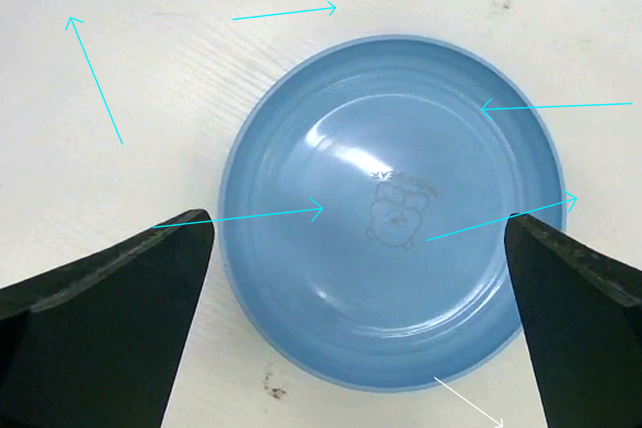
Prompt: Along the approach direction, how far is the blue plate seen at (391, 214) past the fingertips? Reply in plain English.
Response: Looks like 8.3 centimetres.

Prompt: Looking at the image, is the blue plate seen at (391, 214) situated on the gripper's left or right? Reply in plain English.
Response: From what I can see, right.

